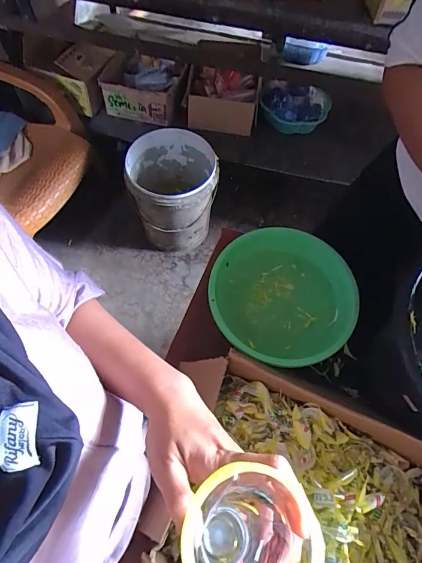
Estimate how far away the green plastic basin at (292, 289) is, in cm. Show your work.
Edge pixels: (207, 297), (359, 297)
Actual size ≈ 25.3 cm
Size in pixels = 359 − 207 = 152 px
Focal length ≈ 370 px
Depth = focal length × actual size / size in pixels = 370 × 25.3 / 152 = 61.6 cm
